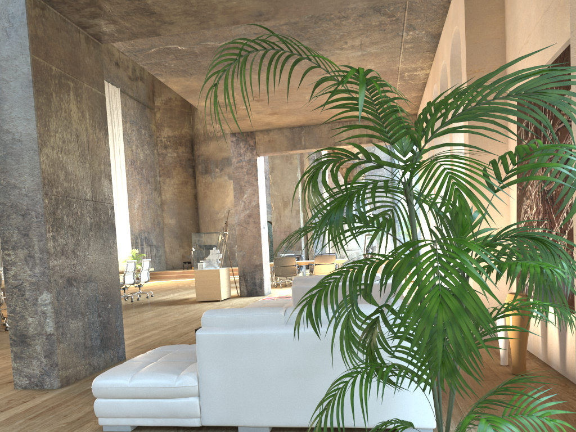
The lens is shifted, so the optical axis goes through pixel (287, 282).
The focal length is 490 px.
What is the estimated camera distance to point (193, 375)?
9.69 feet

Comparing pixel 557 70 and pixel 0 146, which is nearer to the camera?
pixel 557 70

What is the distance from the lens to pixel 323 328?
278 centimetres

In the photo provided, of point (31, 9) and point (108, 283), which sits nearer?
point (31, 9)

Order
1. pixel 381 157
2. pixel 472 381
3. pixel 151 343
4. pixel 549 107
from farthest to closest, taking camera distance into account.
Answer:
pixel 381 157 > pixel 151 343 > pixel 472 381 > pixel 549 107

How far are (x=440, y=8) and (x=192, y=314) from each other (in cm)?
600

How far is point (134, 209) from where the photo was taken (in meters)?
23.5

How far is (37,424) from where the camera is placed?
3272 millimetres

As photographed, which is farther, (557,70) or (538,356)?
(538,356)

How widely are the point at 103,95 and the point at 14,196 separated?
5.13 ft

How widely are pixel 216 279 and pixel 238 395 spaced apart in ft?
26.9

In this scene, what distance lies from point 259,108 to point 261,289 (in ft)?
13.5

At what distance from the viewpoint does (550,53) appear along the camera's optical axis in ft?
12.2

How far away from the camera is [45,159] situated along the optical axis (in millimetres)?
4116

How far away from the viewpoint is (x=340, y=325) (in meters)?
2.78

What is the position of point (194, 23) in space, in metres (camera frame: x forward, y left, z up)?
(4.71, 0.89, 2.47)

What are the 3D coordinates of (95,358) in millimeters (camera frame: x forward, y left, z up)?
(4709, 1835, -722)

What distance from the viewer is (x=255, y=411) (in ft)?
9.43

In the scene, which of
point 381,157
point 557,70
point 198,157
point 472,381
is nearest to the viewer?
point 557,70

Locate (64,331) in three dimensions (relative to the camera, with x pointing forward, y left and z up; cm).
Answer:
(427, 193, -42)

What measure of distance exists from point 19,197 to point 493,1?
4.84m

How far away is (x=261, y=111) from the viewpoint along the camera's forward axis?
9.86 metres

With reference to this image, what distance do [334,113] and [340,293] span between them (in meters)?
5.67
